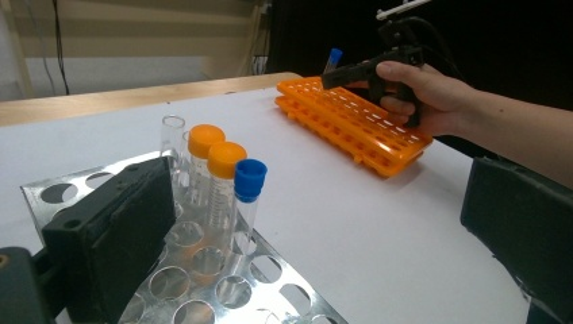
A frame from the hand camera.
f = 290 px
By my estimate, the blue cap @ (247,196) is 0.154 meters from the camera.
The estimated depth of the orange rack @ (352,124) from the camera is 0.423 meters.
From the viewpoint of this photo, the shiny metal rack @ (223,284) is 0.156 meters away.
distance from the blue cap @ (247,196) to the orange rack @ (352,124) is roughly 0.301 meters
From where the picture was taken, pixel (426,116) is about 0.432 meters away.
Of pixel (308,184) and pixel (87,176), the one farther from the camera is pixel (308,184).
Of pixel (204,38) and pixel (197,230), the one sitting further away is pixel (204,38).
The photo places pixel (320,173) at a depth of 0.392 meters.
